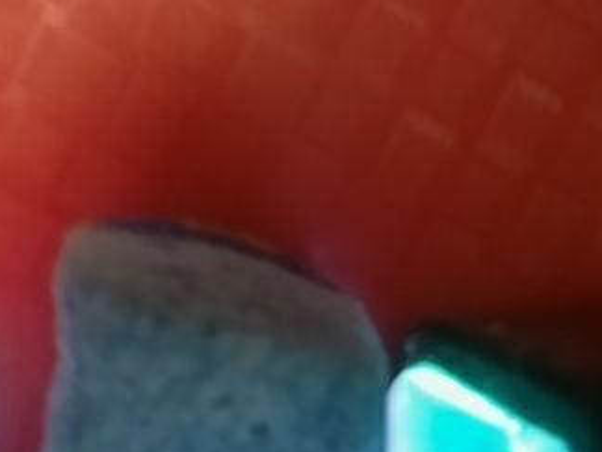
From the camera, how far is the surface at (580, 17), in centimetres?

Estimated at 7.3 centimetres.

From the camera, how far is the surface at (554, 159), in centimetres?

Estimated at 7.6 centimetres.

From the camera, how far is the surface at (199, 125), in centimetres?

Estimated at 6.7 centimetres.

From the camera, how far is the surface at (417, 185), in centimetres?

Estimated at 7.3 centimetres.

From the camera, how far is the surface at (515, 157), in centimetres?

Estimated at 7.5 centimetres.

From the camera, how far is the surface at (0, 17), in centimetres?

Estimated at 6.0 centimetres.

